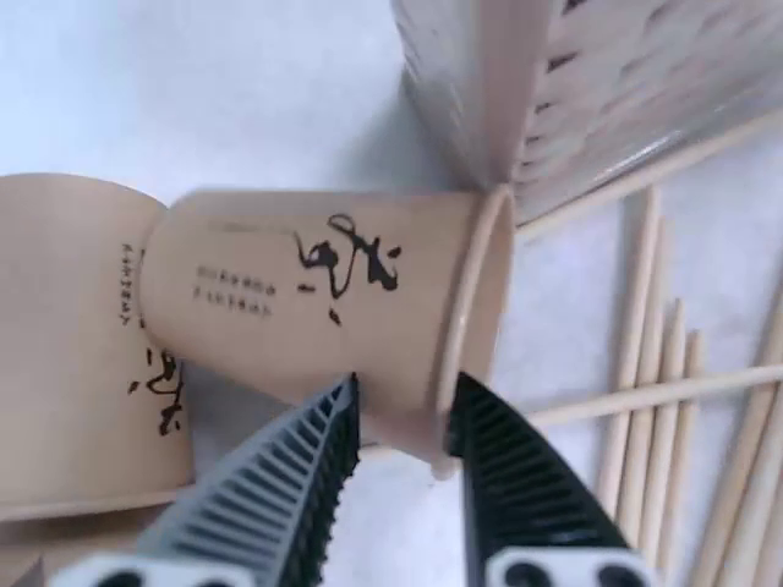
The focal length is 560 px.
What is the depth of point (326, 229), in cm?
12.8
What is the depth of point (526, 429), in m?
0.106
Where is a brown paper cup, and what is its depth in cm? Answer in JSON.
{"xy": [284, 290], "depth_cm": 12.8}
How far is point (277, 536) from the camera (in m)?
0.087
